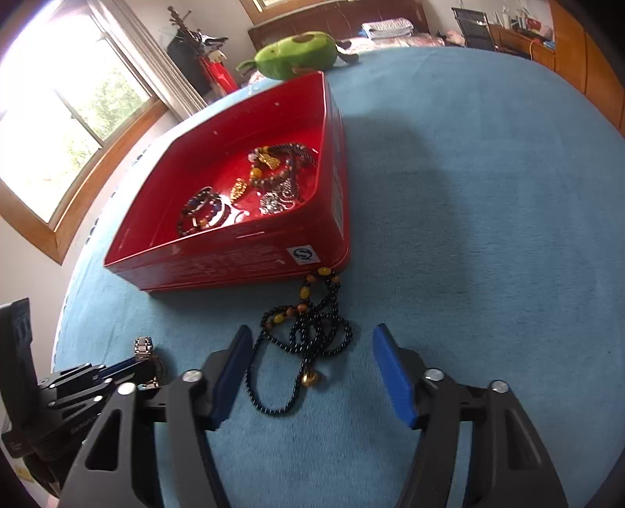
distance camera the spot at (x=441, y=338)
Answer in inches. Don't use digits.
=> Five inches.
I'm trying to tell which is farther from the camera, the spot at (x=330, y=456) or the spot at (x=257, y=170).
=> The spot at (x=257, y=170).
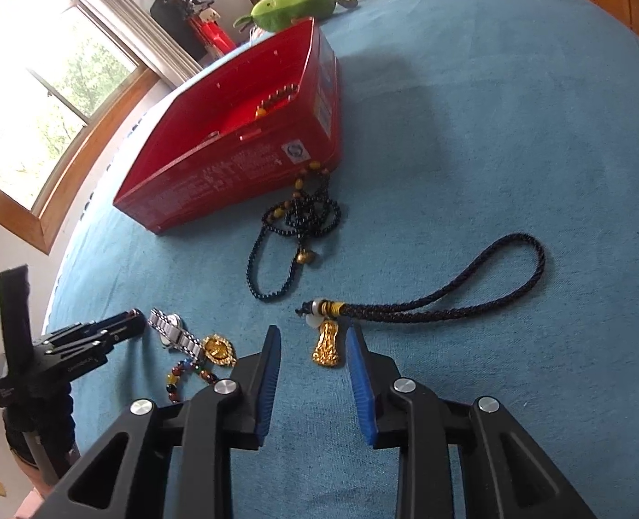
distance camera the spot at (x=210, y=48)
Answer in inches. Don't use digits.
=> Sixty-eight inches.
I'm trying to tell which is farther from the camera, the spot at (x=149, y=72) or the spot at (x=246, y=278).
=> The spot at (x=149, y=72).
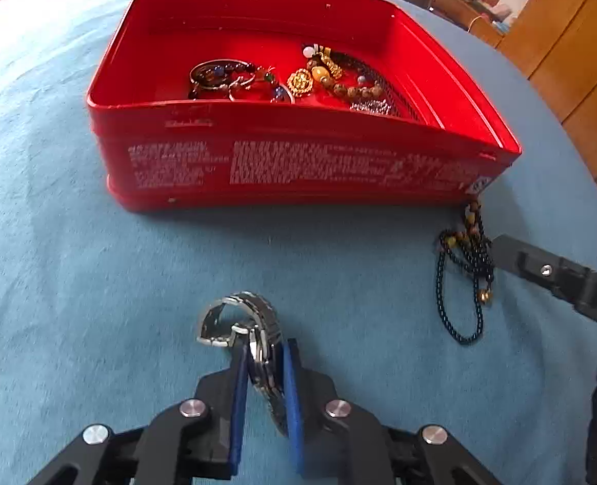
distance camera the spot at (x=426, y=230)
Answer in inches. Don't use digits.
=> Eight inches.
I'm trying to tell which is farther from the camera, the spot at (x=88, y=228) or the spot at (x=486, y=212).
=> The spot at (x=486, y=212).
